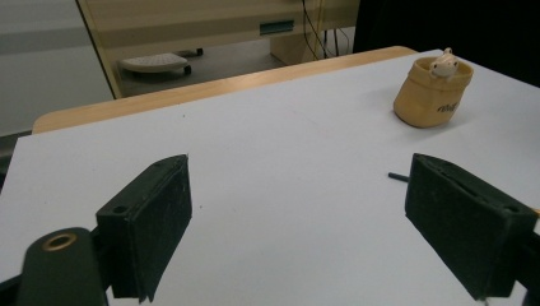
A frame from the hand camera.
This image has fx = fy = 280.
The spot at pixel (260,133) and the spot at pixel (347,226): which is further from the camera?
The spot at pixel (260,133)

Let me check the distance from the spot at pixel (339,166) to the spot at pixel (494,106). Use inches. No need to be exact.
12 in

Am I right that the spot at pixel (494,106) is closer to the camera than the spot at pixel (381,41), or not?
Yes

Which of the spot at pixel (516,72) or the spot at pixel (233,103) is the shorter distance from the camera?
The spot at pixel (233,103)

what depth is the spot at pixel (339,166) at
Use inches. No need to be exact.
13 in

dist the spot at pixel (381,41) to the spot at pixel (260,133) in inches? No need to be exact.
53 in

